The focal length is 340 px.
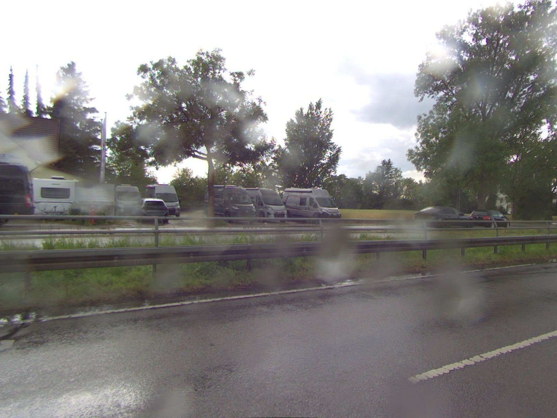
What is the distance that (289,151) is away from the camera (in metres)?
39.8

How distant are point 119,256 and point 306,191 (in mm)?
21767

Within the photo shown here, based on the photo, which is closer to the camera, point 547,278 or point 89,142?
point 547,278

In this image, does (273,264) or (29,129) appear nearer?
(273,264)

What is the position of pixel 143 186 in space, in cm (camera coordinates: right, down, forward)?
(-2291, -365, 5853)

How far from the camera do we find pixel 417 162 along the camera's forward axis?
122 ft

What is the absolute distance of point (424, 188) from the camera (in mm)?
37546

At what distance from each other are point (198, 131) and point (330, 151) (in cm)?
2197

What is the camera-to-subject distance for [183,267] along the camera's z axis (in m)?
7.32

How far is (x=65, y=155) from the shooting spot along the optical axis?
40.8 metres

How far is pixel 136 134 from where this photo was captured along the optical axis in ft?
60.7

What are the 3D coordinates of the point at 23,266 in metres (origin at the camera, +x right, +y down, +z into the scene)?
(-3.99, 0.86, 5.44)

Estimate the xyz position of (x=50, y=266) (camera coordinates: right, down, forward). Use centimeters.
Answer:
(-371, 89, 563)

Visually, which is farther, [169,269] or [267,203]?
[267,203]

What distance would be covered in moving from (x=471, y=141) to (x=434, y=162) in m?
3.98

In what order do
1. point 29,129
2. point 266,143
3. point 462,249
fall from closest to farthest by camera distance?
1. point 462,249
2. point 266,143
3. point 29,129

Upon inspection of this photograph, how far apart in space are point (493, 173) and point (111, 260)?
4014 cm

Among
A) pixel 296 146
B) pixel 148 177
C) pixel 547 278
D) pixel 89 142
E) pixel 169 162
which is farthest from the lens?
pixel 148 177

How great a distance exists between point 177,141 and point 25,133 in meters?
14.8

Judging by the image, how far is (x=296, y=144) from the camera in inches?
1514

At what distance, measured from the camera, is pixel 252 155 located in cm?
2083

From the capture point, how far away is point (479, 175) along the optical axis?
136 feet

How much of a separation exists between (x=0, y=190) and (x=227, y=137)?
1211 cm
